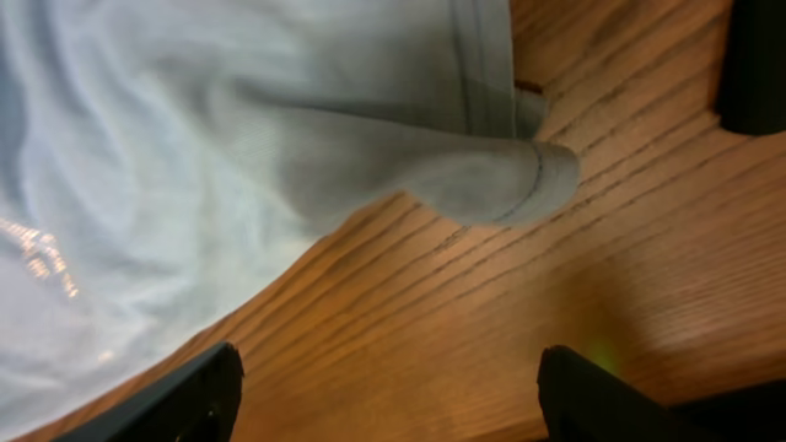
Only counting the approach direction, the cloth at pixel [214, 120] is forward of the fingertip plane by 73 millimetres.
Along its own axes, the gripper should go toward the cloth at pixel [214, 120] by 64 millimetres left and 44 millimetres up.
